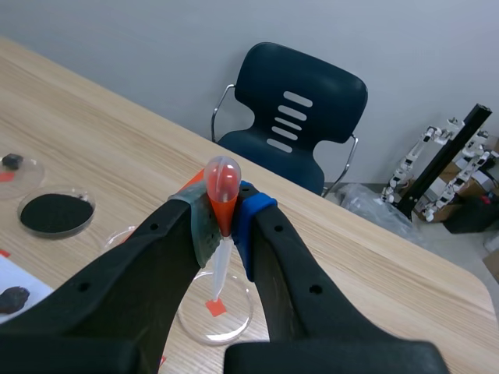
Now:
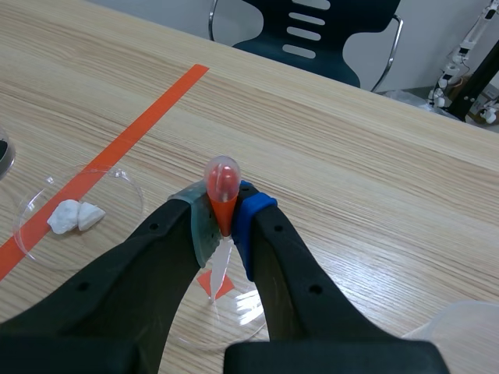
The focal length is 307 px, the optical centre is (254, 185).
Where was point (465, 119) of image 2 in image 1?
[410, 214]
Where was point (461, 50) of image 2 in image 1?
[406, 160]
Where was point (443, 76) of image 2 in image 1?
[393, 178]
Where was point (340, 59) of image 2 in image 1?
[311, 157]
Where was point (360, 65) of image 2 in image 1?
[328, 159]
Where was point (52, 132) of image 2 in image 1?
[117, 199]
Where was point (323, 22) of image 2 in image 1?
[300, 128]
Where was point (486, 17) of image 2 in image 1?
[424, 140]
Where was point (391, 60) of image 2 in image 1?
[347, 165]
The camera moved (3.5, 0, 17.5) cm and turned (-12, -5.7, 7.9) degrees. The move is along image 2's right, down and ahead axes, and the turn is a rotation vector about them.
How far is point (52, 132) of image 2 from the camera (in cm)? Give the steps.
In image 1: (117, 199)
Lens distortion: small
With the camera's turn undone = (117, 199) rotated by (12, 5.7, -7.9) degrees = (150, 151)
Shift in x = 150 − 52 = 98 px
Pixels from centre = 150 − 254 = -104 px
Depth = (focal length × move right − pixels from centre × move ahead) / shift = (307 × 3.5 − (-104) × 17.5) / 98 = (1074.5 − (-1820)) / 98 = 2894.5 / 98 = 29.5 cm
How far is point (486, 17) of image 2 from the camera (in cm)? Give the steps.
In image 1: (424, 140)
Lens distortion: too large to triangulate
Depth ≈ 121.5 cm
